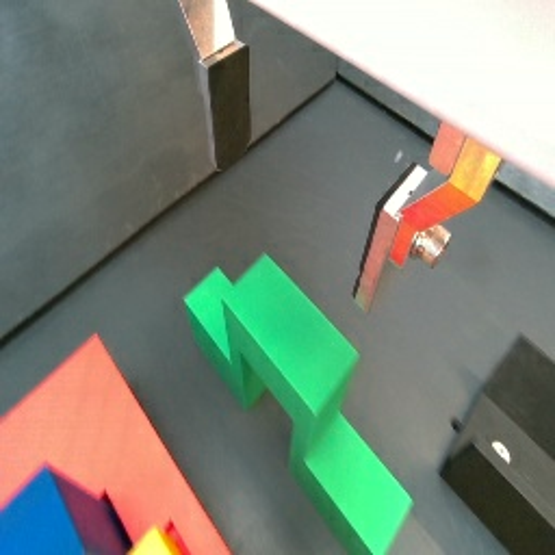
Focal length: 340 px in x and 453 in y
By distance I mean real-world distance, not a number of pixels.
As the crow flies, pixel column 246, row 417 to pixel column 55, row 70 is 25.0 cm.
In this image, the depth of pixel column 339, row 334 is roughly 15.5 cm.
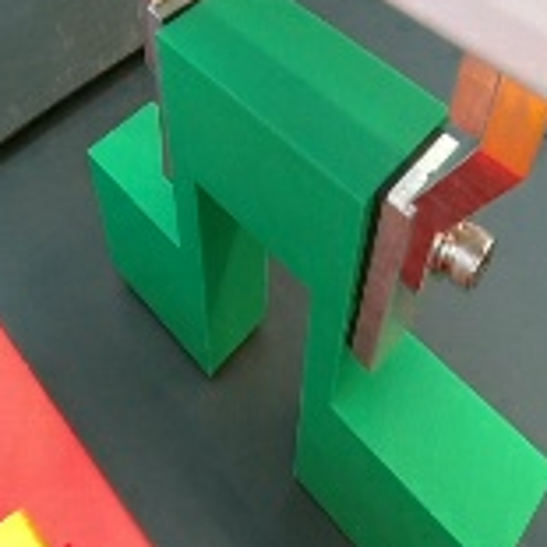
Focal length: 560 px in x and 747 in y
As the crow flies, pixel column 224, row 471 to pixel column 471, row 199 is 11.4 cm.
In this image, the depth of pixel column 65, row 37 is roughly 28.4 cm.
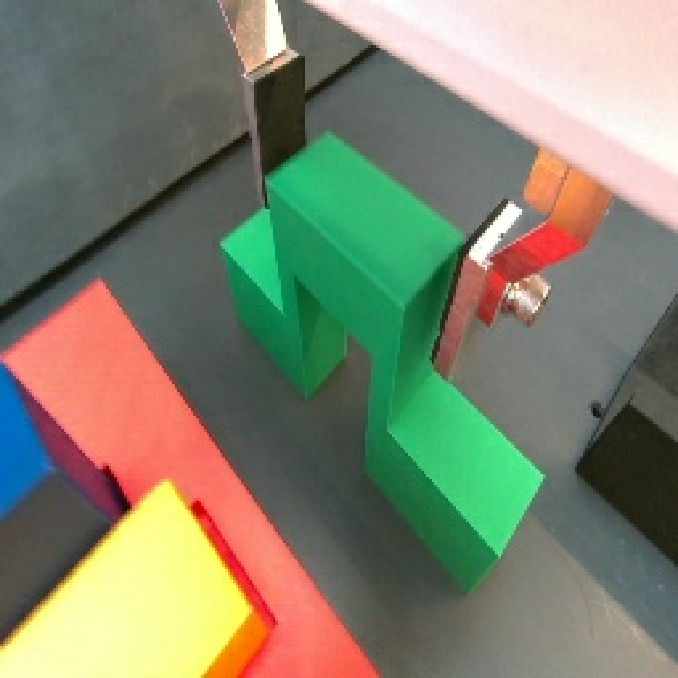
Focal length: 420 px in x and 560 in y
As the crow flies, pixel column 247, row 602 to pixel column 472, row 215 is 23.8 cm.
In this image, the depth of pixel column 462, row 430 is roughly 15.7 cm.
